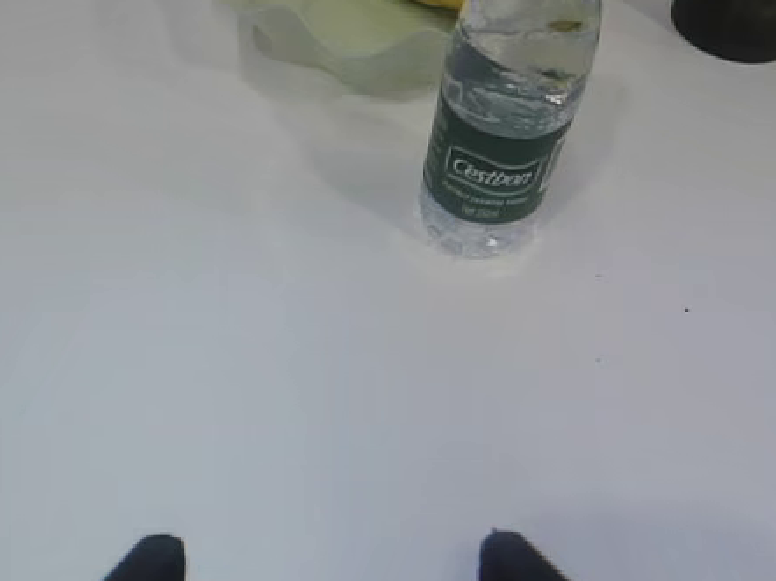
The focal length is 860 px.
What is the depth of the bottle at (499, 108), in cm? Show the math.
True size ≈ 5.6 cm
Edges: (439, 93), (567, 125)
Apparent size = √((567 - 439)² + (125 - 93)²) = 132 px
Depth = focal length × true size / apparent size = 860 × 5.6 / 132 = 36.5 cm
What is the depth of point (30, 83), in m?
0.500
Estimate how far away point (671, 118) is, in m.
0.497
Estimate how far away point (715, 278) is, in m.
0.437
